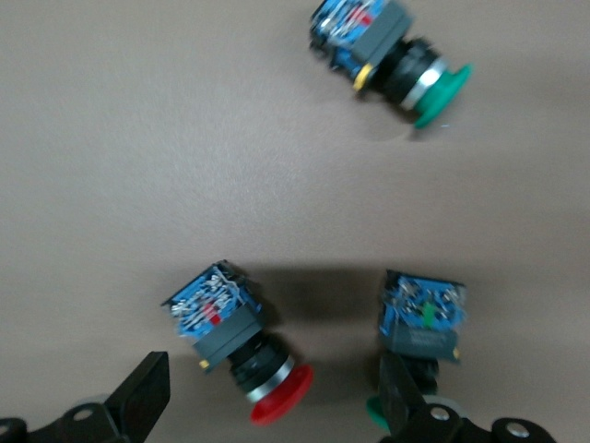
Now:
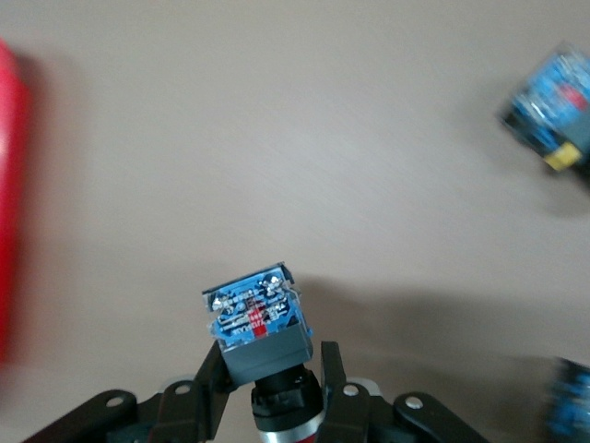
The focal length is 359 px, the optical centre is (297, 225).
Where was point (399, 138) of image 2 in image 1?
[219, 75]
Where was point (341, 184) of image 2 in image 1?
[165, 127]
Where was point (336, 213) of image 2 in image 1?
[164, 158]
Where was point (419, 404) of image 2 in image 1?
on the gripper
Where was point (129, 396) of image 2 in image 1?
on the gripper
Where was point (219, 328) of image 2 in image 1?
moved
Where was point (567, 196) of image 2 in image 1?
[378, 120]
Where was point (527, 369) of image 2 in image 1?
[362, 285]
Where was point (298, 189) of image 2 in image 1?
[119, 137]
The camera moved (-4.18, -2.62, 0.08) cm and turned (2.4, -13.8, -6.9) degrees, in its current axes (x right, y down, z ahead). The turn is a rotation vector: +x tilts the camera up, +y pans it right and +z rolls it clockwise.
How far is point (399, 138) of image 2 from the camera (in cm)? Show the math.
Same point in image 1: (219, 75)
Lens distortion: small
With the camera's turn undone = (219, 75) rotated by (-2.4, 13.8, 6.9) degrees = (324, 92)
Shift in x = 324 − 399 = -75 px
Pixels from centre = 324 − 297 = 27 px
Depth = (focal length × move right − pixels from centre × move ahead) ÷ shift = (359 × (-4.18) − 27 × 0.08) ÷ (-75) = (-1500.62 − 2.16) ÷ (-75) = -1502.78 ÷ (-75) = 20.0 cm
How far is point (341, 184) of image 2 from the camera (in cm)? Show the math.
Same point in image 1: (165, 127)
Lens distortion: small
With the camera's turn undone = (165, 127) rotated by (-2.4, 13.8, 6.9) degrees = (268, 138)
Shift in x = 268 − 341 = -73 px
Pixels from centre = 268 − 297 = -29 px
Depth = (focal length × move right − pixels from centre × move ahead) ÷ shift = (359 × (-4.18) − (-29) × 0.08) ÷ (-73) = (-1500.62 − (-2.32)) ÷ (-73) = -1498.3 ÷ (-73) = 20.5 cm
